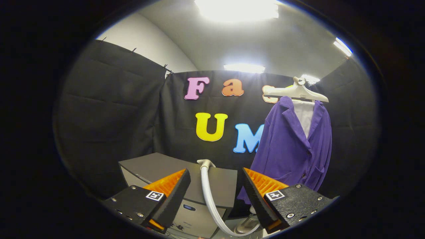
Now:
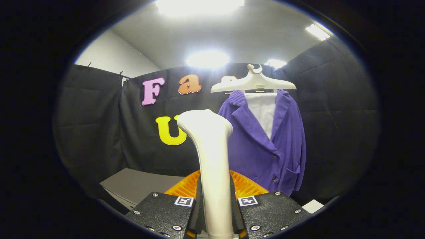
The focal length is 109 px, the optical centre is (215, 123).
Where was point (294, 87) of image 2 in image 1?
[327, 100]
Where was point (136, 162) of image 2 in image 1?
[163, 151]
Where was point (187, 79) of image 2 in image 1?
[231, 83]
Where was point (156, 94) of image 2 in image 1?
[200, 91]
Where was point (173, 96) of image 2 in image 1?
[216, 96]
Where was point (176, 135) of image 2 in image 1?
[213, 132]
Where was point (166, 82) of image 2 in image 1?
[211, 82]
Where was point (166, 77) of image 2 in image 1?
[211, 77]
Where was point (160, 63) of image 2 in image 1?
[201, 66]
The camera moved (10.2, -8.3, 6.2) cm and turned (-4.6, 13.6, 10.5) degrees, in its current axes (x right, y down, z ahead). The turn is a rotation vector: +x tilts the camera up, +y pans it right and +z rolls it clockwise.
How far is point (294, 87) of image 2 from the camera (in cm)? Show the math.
Same point in image 1: (327, 100)
Lens distortion: too large to triangulate
Depth ≈ 38.5 cm
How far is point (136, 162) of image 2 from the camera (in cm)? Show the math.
Same point in image 1: (163, 151)
Lens distortion: too large to triangulate
Depth ≈ 83.9 cm
